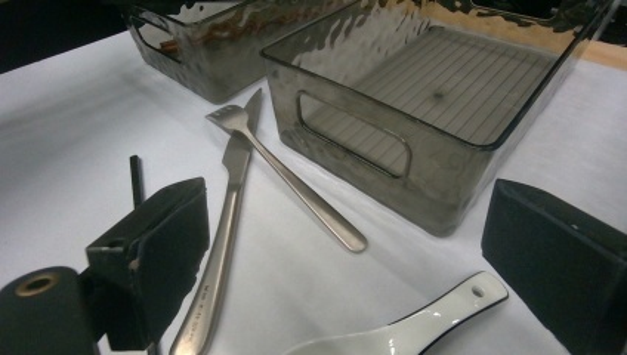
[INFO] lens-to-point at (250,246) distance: 19.9 centimeters
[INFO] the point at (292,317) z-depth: 16.9 centimeters
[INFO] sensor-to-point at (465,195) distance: 16.4 centimeters
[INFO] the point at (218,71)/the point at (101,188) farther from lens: the point at (218,71)
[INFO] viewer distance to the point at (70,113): 31.4 centimeters
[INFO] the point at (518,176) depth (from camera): 22.1 centimeters
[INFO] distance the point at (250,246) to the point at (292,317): 5.1 centimeters
